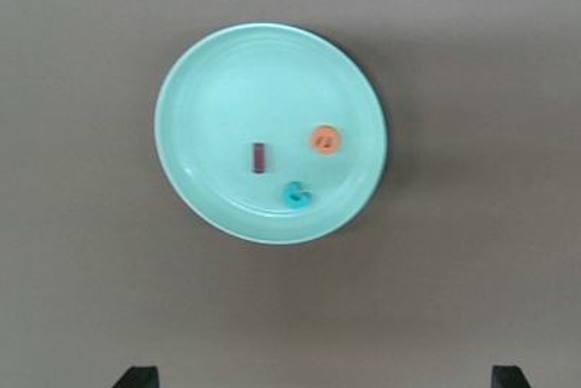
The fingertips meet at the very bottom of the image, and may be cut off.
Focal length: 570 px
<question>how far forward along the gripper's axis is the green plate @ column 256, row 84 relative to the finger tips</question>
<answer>approximately 33.5 cm</answer>
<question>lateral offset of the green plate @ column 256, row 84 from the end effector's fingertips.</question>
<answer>8.2 cm left</answer>
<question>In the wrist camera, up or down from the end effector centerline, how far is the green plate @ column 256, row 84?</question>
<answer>10.2 cm up</answer>
